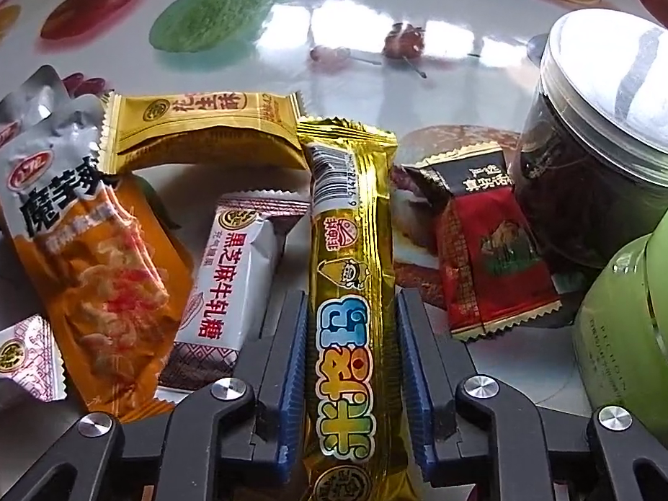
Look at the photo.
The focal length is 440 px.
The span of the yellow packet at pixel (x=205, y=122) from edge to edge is 27mm.
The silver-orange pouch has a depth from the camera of 125mm.
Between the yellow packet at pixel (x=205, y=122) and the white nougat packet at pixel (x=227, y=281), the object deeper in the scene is the yellow packet.
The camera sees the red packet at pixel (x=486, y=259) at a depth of 129mm.
